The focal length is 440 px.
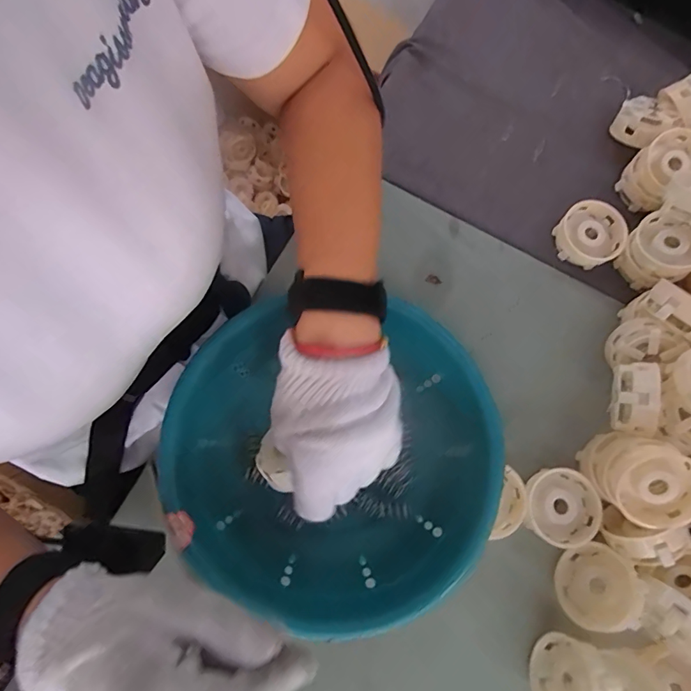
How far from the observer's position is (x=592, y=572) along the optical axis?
1.312ft

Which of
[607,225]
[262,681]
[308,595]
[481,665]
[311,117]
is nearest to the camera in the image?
[262,681]

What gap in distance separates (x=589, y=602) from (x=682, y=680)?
104mm

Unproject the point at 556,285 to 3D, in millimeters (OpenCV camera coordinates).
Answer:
(232, -66, 486)

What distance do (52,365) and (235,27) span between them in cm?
20.8

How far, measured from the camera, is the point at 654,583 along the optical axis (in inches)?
14.87

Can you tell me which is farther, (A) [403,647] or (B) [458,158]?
(B) [458,158]

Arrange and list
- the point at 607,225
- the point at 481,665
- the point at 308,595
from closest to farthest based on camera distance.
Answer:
the point at 308,595 → the point at 481,665 → the point at 607,225

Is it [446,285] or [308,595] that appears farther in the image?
[446,285]

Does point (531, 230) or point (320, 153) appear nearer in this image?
point (320, 153)

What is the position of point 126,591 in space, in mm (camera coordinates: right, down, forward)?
(-124, 139, 251)

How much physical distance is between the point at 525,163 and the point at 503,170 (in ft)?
0.094

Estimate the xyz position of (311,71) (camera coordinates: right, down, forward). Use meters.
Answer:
(-0.022, -0.176, 0.284)

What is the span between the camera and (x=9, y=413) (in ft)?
0.773

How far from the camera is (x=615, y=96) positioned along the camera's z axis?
1.771 feet

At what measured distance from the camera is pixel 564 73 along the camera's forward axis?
0.541 m

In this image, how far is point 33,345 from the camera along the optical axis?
225mm

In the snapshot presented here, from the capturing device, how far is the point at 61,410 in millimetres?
263

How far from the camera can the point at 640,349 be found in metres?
0.424

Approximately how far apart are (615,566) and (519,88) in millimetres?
524

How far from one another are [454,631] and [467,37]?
0.665 metres

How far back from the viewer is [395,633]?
0.430 m

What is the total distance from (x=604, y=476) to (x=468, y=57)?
1.618 feet
